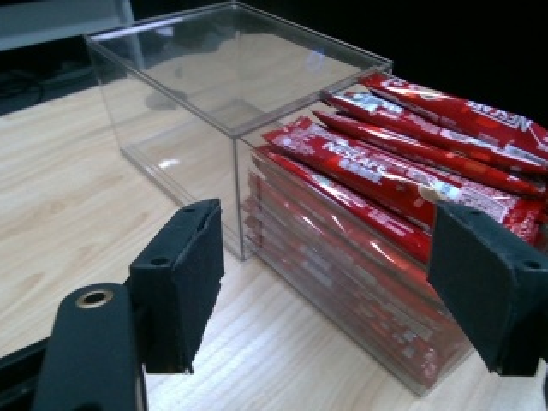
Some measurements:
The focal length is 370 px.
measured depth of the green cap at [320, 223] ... green cap not visible
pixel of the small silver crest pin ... small silver crest pin not found
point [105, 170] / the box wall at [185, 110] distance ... 16.2 cm
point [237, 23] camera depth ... 38.2 cm
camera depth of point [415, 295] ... 17.4 cm
